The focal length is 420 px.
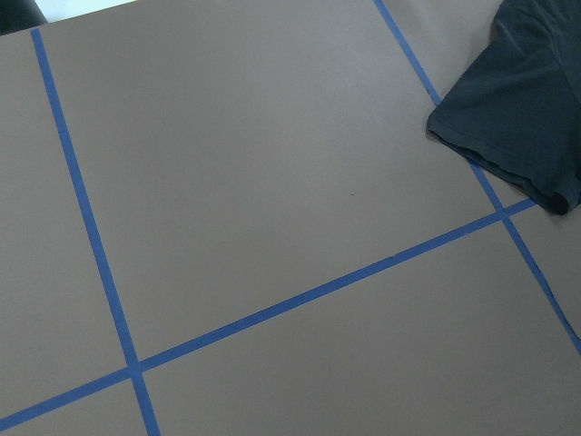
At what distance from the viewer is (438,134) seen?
47.8cm

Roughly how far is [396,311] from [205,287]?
0.188 m

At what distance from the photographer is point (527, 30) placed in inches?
21.05

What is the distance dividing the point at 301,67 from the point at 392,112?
0.118 meters

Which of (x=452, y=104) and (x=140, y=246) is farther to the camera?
(x=452, y=104)

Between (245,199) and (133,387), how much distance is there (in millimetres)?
205

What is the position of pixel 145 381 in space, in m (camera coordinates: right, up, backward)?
(-0.131, -0.145, -0.381)

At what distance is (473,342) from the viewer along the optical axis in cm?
41.3

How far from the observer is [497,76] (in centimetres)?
51.0

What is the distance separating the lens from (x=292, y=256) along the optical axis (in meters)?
0.426

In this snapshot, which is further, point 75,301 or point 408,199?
point 408,199

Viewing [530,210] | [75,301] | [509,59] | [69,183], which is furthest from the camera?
[509,59]

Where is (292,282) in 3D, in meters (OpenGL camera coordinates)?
(0.002, -0.061, -0.418)

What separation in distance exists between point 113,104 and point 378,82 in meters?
0.301

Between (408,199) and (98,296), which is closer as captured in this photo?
(98,296)

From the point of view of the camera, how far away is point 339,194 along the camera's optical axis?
1.477ft

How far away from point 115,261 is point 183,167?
0.117 m

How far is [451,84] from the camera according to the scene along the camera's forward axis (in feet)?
1.657

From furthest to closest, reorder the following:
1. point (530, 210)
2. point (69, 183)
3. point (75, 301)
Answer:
point (530, 210) > point (69, 183) > point (75, 301)

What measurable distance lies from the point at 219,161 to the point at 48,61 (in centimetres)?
22.8

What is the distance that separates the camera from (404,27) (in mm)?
525

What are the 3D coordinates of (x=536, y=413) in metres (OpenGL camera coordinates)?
(0.233, -0.183, -0.397)

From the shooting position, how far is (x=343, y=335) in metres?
0.406
